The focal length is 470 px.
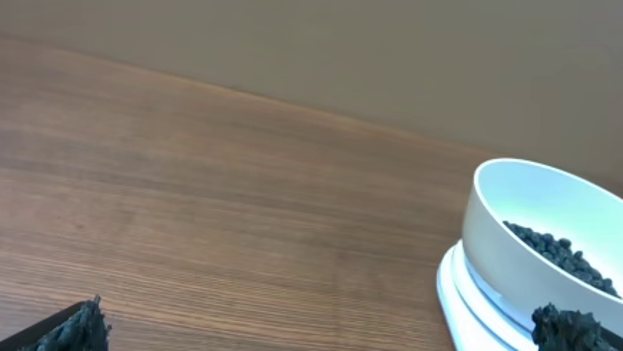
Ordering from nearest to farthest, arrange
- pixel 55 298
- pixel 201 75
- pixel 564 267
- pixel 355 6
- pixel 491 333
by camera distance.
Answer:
pixel 55 298 → pixel 491 333 → pixel 564 267 → pixel 355 6 → pixel 201 75

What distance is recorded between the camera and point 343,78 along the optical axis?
1.983 ft

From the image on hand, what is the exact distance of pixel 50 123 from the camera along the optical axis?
1.422ft

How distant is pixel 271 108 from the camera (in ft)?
1.920

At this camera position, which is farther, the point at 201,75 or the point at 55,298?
the point at 201,75

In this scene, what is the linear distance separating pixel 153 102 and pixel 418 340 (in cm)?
37.2

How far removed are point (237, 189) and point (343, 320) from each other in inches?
6.22

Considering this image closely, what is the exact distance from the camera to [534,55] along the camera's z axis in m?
0.591

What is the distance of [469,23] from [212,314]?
1.529 ft

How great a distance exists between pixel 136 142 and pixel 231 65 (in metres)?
0.194

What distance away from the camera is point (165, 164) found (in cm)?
42.8

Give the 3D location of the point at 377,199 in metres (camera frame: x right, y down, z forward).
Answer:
(0.067, 0.024, 0.467)

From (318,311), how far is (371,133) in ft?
1.052

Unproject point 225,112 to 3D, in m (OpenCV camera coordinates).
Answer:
(-0.099, -0.073, 0.545)

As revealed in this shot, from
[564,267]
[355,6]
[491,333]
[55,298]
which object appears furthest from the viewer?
[355,6]

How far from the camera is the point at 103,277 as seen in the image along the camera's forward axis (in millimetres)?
305

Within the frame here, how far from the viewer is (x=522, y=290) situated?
28.0 cm

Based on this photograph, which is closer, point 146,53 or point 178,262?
point 178,262

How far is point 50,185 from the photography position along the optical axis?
36.5 cm

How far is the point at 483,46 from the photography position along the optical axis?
58.5 cm

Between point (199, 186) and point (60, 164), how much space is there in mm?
112

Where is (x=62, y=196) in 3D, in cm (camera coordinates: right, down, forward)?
(-18.7, 1.6, 35.7)

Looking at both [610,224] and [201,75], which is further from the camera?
[201,75]
